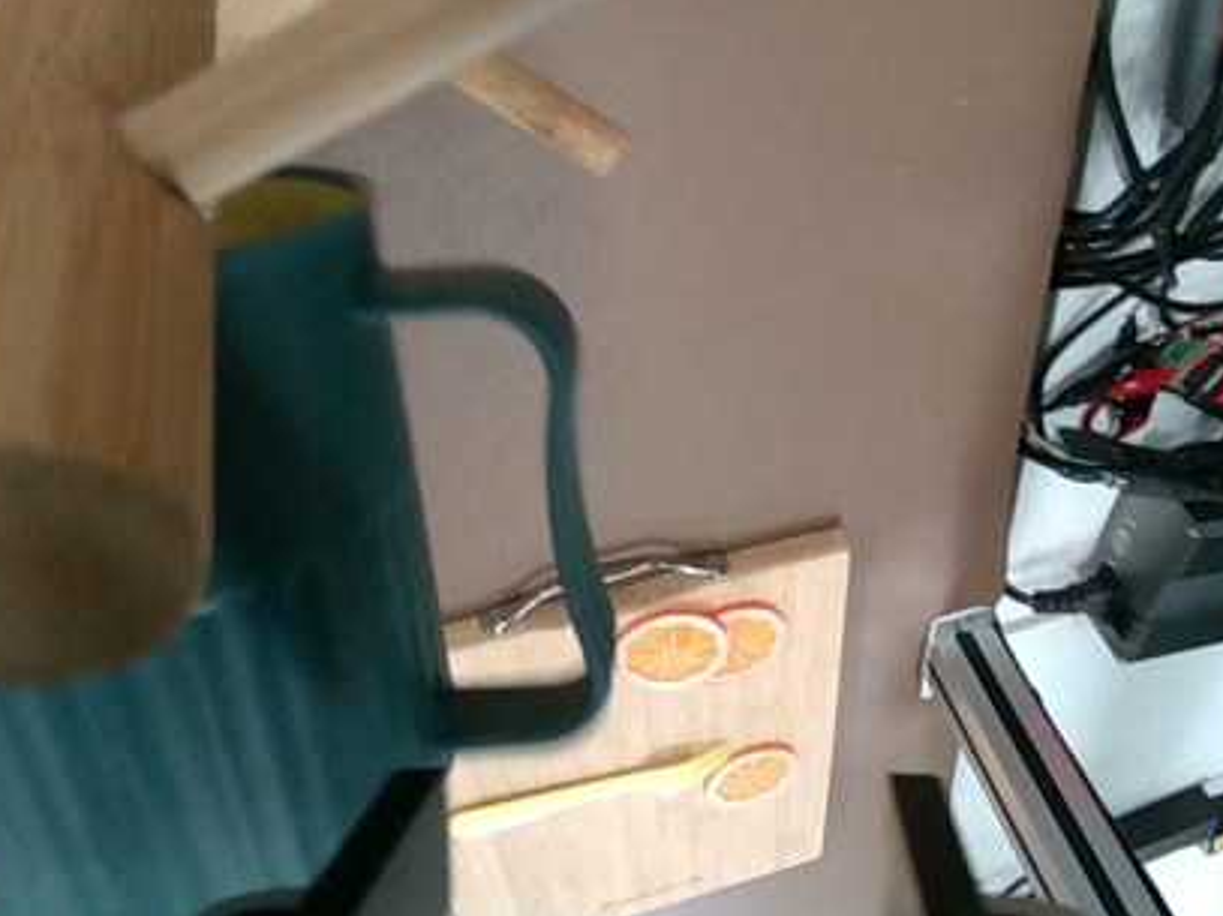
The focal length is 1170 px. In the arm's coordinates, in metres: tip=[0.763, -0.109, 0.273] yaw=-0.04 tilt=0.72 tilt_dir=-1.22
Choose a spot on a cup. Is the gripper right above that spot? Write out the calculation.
Cup: at (103, 806)
Spot straight below the gripper: (576, 594)
Gap right in the picture ≈ -0.064 m
Gap up in the picture ≈ 0.029 m, ignoring height (the point only appears below the landing spot because of the viewpoint)
Picture right, in the arm's axes = (cos(yaw), sin(yaw)) = (cos(-0.04), sin(-0.04)) = (0.999, -0.040)
Picture up, in the arm's axes = (-sin(yaw), cos(yaw)) = (0.040, 0.999)
Move = gap right × picture right + gap up × picture up = -0.064 × (0.999, -0.040) + 0.029 × (0.040, 0.999) = (-0.063, 0.032) m
Goal = tip + move = (0.763, -0.109) + (-0.063, 0.032) = (0.700, -0.077) m
Length of the move = √((-0.063)² + 0.032²) = 0.071 m
Lined up (within 0.02 m)? 0.071 ≥ 0.02, so no
